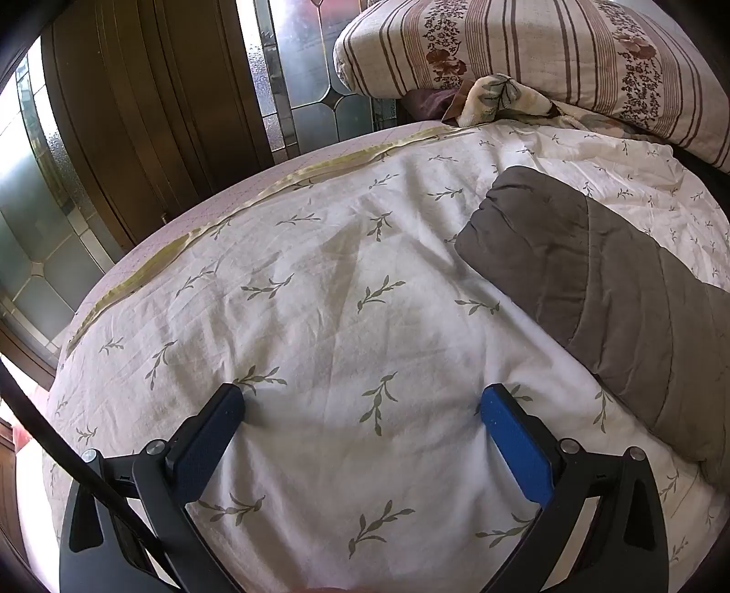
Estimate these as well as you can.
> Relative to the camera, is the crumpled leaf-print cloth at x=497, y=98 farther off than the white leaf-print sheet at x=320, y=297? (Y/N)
Y.
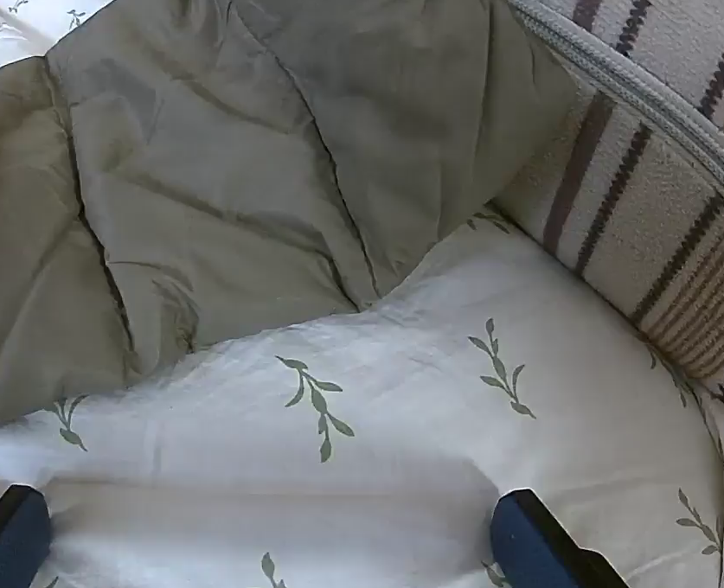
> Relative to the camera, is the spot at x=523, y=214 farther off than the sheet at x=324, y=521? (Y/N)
Y.
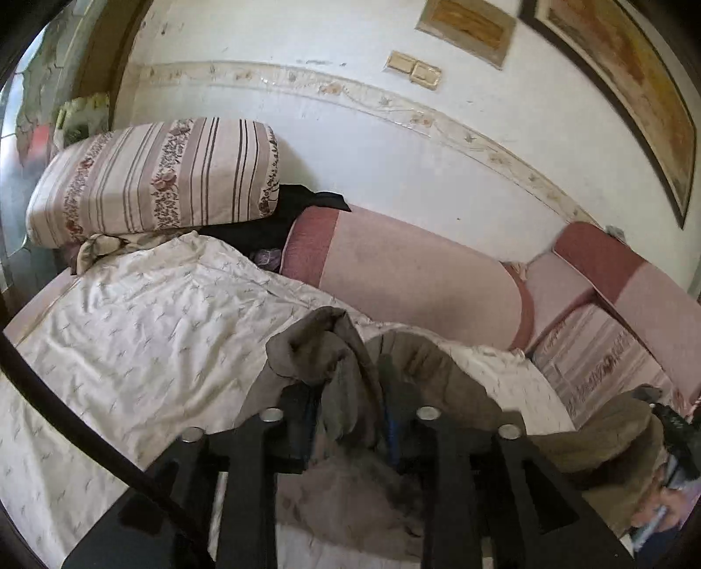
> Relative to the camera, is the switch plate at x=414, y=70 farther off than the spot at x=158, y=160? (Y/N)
Y.
